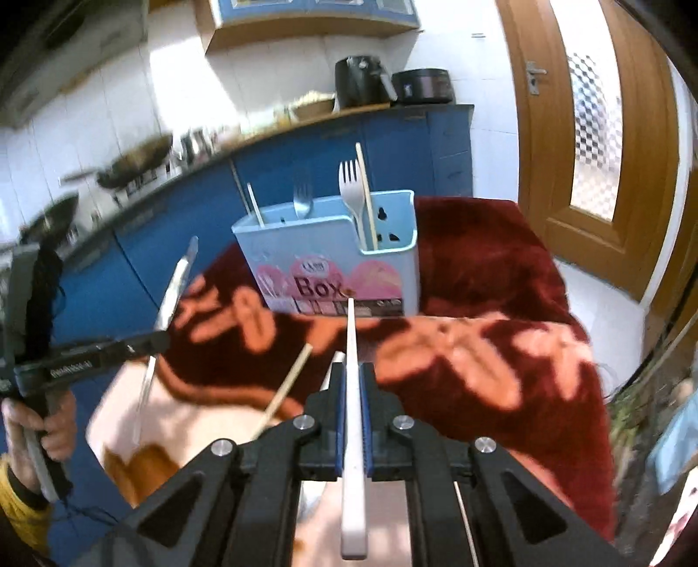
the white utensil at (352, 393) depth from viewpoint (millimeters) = 102
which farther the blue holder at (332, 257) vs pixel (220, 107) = pixel (220, 107)
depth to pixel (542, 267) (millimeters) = 260
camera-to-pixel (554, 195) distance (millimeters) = 974
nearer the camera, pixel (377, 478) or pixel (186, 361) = pixel (377, 478)
